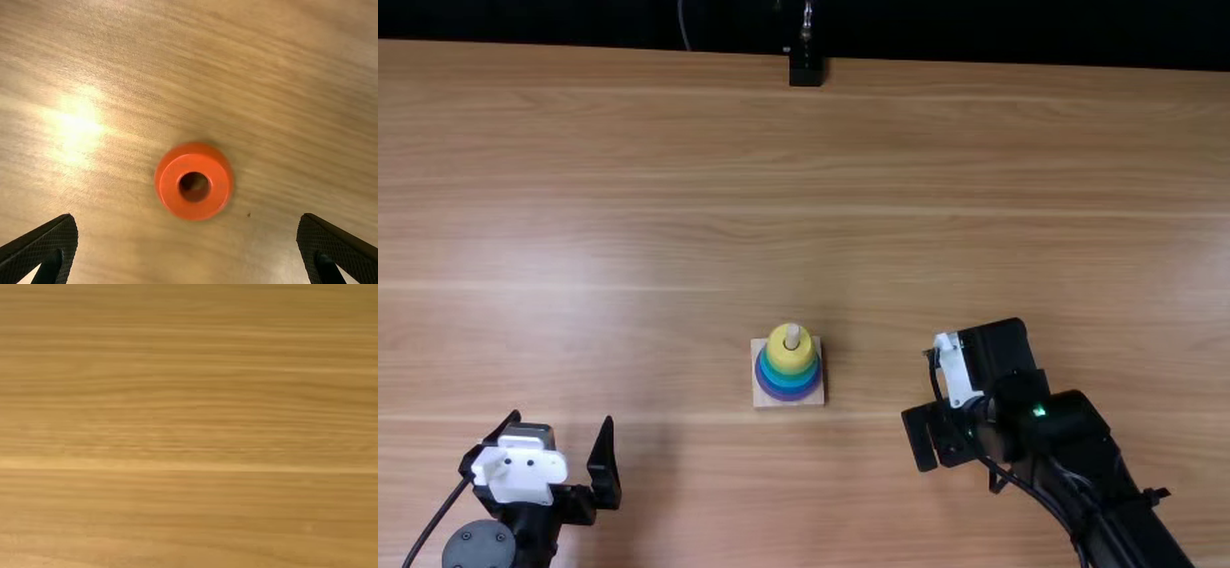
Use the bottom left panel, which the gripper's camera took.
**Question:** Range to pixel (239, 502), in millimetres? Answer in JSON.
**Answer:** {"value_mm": 289}

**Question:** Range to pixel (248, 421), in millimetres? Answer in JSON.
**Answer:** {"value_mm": 345}

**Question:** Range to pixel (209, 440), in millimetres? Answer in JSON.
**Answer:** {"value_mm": 329}

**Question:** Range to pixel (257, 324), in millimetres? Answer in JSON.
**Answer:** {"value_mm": 445}

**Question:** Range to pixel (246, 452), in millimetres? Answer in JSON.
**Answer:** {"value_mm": 320}

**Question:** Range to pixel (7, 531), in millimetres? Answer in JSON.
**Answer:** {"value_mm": 269}

